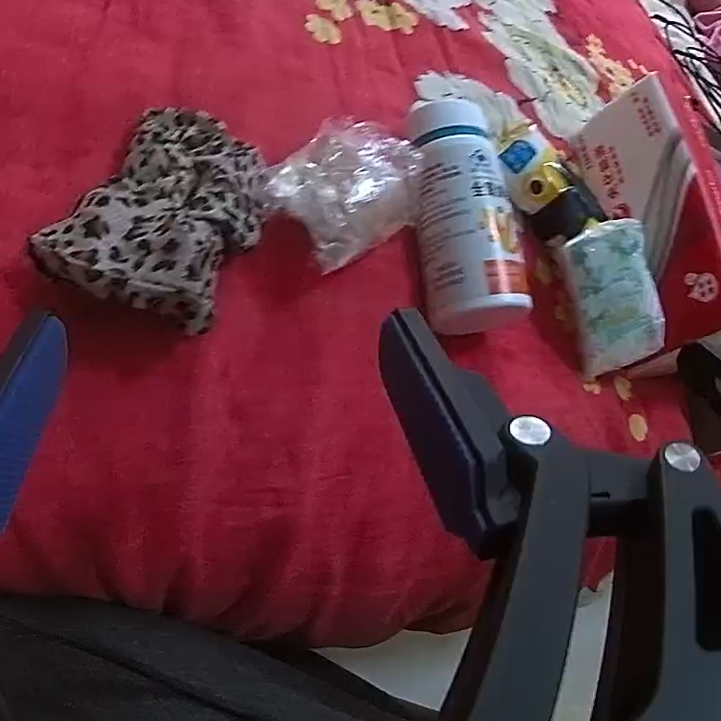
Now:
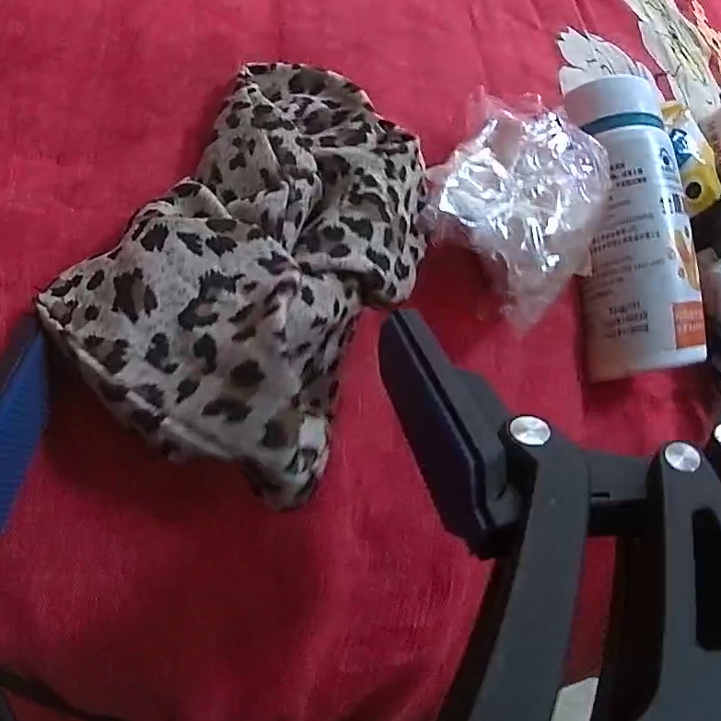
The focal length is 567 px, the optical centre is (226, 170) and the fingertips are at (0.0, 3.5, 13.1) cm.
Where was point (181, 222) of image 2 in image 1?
[116, 193]
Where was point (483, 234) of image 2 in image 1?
[298, 203]
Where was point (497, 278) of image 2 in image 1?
[309, 233]
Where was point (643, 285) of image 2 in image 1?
[458, 249]
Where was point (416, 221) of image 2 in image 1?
[257, 197]
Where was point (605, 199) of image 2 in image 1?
[415, 186]
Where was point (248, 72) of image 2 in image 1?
[147, 114]
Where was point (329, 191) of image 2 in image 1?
[200, 178]
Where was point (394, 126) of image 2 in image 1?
[243, 143]
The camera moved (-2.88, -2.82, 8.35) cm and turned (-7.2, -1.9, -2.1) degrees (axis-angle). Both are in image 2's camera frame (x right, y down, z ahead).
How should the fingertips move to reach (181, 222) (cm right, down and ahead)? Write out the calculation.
In image 1: (116, 193)
Lens distortion: small
With the camera's turn undone = (116, 193) rotated by (7.2, 1.9, 2.1) degrees = (136, 118)
Disparity in y = 118 − 222 = -104 px
Pixels from centre = 118 − 170 = -52 px
Depth = (focal length × move down − pixels from centre × move ahead) ÷ disparity = (567 × (-2.82) − (-52) × 8.35) ÷ (-104) = (-1598.94 − (-434.2)) ÷ (-104) = -1164.74 ÷ (-104) = 11.2 cm
Right of the camera = (x − centre x) × depth ÷ focal length = (181 − 226) × 11.2 ÷ 567 = -0.9 cm
Down from the camera = (y − centre y) × depth ÷ focal length = (222 − 170) × 11.2 ÷ 567 = 1.0 cm
Offset = (right, down, depth) − fingertips = (-0.9, 1.0, 11.2) − (0.0, 3.5, 13.1) = (-0.9, -2.5, -1.9) cm
Would the fingertips close on that exact spot? no
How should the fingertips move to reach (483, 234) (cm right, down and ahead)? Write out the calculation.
In image 1: (298, 203)
Lens distortion: too large to triangulate
Depth ≈ 12.6 cm
Right of the camera ≈ 6.2 cm
Down from the camera ≈ 1.5 cm
Offset = (right, down, depth) − fingertips = (6.2, 1.5, 12.6) − (0.0, 3.5, 13.1) = (6.2, -2.0, -0.5) cm
Would the fingertips close on that exact spot? no
